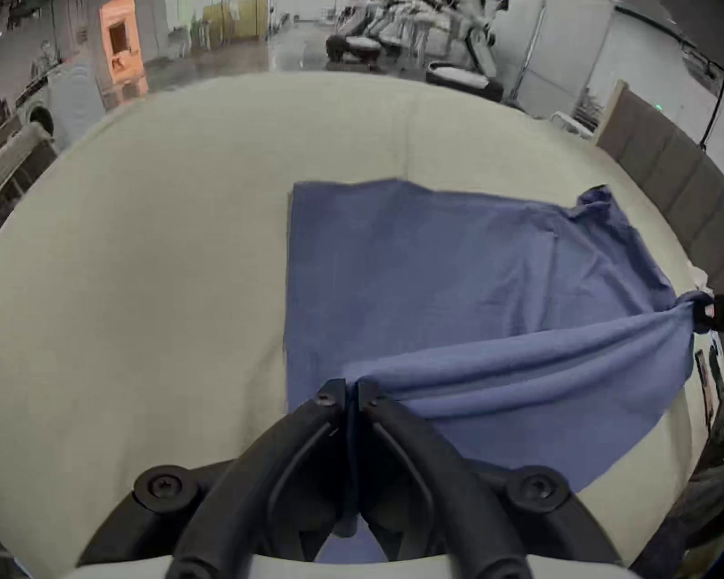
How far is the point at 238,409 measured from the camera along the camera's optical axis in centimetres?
13.5

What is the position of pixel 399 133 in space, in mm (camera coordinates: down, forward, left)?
(-238, 347, -60)

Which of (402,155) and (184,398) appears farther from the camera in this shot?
(402,155)

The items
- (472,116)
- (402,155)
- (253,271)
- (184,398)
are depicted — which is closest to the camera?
(184,398)

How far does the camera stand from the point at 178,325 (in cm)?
15.5

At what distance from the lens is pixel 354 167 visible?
0.276 meters

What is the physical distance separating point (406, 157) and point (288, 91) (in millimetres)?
354

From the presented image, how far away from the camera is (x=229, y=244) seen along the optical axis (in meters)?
0.197

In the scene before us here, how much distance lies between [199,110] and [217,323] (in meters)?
0.489

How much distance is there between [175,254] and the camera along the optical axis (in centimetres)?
18.6

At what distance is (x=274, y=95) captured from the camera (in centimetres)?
41.5

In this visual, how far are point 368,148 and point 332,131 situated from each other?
7.1 centimetres

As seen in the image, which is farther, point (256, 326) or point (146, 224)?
point (146, 224)

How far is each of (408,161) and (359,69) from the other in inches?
122.65

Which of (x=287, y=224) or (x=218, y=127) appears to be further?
(x=218, y=127)

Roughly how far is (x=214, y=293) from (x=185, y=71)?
4.920 meters

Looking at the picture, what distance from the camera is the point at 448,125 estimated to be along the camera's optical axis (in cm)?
40.6

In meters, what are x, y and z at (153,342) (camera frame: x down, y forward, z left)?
(0.041, 0.145, 0.149)

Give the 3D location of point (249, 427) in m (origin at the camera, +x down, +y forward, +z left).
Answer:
(0.084, 0.132, 0.065)

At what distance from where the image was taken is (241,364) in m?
0.149

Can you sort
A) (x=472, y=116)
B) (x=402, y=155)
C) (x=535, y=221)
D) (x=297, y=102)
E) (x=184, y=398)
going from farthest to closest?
(x=472, y=116), (x=297, y=102), (x=402, y=155), (x=535, y=221), (x=184, y=398)

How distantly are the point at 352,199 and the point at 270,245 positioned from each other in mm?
85

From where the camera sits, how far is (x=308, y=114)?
0.358m
